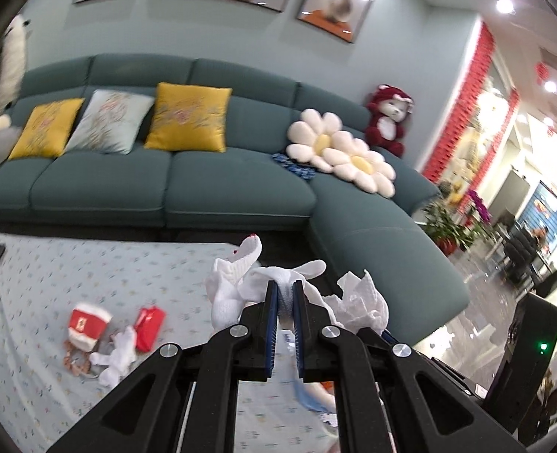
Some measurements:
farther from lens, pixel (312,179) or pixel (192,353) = pixel (312,179)
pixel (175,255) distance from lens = 21.0 in
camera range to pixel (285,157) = 52.0 in
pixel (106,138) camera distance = 32.5 in
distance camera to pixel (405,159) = 67.0 in
